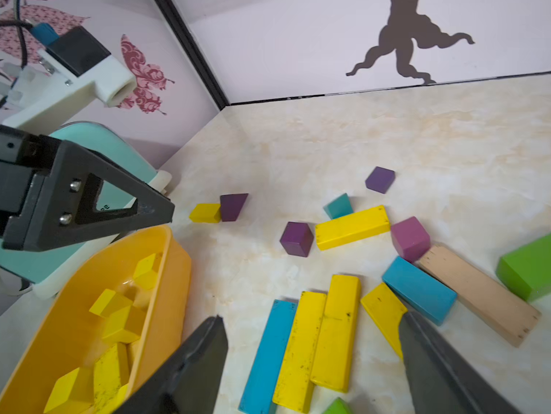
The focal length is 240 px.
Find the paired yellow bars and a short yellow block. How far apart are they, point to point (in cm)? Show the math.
Paired yellow bars: at (323, 339), depth ≈ 22.6 cm
Short yellow block: at (381, 309), depth ≈ 22.6 cm
Offset in the image plane ≈ 6.0 cm
Depth offset = 22.6 - 22.6 = 0.0 cm
Distance = sqrt(offset in the image plane^2 + depth offset^2) = sqrt(6.0^2 + 0.0^2) = 6.0 cm
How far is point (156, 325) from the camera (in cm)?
24.9
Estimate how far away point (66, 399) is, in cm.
25.1
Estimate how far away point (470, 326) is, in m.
0.208
